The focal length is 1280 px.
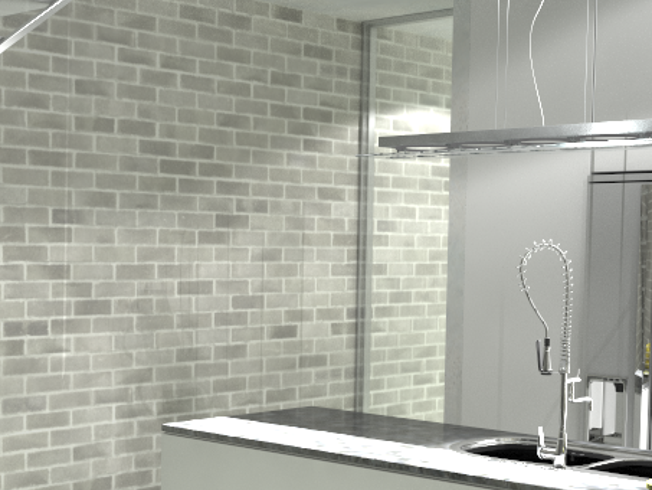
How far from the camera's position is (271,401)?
23.2ft

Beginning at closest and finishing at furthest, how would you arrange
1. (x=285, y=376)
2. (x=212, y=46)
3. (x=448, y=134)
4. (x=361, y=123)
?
(x=448, y=134) → (x=212, y=46) → (x=285, y=376) → (x=361, y=123)

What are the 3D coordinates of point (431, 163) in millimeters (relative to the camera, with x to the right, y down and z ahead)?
(584, -452, 7283)

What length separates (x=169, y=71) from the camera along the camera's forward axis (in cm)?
646

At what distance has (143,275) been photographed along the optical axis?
20.8ft

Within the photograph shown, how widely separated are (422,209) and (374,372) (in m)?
1.00

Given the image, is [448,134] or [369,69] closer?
[448,134]

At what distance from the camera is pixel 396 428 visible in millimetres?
4996

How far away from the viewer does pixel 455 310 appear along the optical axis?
637cm

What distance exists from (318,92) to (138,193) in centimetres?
148

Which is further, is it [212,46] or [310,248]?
[310,248]

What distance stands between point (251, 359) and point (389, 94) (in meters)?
1.76

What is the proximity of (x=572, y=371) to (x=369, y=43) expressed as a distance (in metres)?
2.55

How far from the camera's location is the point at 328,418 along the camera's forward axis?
5.24m

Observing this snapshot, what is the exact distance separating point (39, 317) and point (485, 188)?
7.29 ft

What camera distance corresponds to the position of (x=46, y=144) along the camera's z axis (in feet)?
19.3

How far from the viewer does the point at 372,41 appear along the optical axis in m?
7.57

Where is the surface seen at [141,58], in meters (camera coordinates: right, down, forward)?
(-0.91, -0.92, 6.32)

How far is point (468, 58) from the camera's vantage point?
635cm

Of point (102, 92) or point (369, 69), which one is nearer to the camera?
point (102, 92)

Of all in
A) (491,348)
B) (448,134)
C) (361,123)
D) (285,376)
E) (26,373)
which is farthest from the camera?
(361,123)

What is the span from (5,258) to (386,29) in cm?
285

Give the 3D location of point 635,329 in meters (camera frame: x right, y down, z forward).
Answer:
(1.35, 0.37, 5.71)
